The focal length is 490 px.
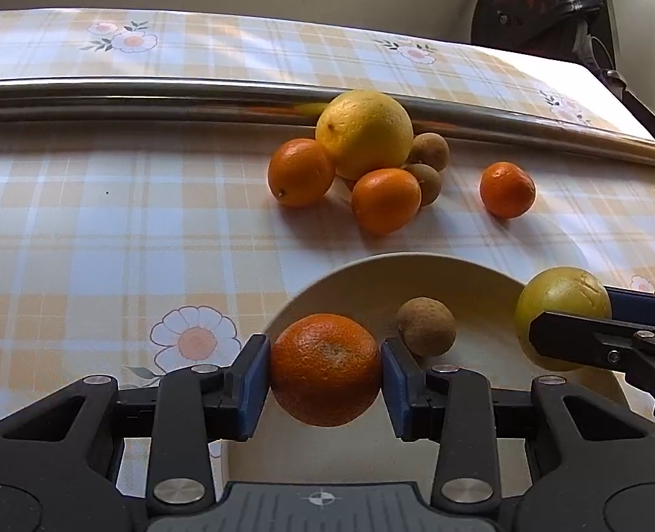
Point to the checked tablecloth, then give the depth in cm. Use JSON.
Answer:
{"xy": [6, 248], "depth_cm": 20.9}

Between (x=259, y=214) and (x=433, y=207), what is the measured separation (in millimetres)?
114

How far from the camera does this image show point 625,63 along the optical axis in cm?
109.5

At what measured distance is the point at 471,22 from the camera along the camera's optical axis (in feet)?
4.86

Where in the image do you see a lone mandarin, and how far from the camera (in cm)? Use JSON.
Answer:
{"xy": [507, 189], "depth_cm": 30.0}

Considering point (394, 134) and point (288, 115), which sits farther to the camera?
point (288, 115)

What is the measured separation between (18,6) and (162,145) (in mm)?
1320

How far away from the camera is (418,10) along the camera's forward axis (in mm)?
1415

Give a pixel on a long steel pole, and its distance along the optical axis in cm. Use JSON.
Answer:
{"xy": [136, 98], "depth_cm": 27.1}

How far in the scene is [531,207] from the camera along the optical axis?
13.26 inches

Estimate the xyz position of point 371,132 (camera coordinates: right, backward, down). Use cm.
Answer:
(2.5, -26.3, -7.3)

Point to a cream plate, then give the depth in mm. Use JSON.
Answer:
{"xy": [469, 277], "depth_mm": 243}

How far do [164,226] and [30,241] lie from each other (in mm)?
73

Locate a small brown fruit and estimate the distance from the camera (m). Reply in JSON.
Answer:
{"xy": [427, 326], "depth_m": 0.218}

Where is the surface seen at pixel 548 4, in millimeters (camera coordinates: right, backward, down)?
(582, -1044, -671)

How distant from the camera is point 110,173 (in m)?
0.26

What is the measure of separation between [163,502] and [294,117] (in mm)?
278

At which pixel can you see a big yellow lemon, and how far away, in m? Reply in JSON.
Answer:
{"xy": [365, 134], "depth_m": 0.263}

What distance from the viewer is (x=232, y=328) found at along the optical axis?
22.1 centimetres

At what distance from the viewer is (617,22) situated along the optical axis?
110.0 centimetres

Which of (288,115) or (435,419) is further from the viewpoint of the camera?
(288,115)

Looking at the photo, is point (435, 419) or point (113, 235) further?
point (113, 235)

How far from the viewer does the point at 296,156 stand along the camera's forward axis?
0.844 feet
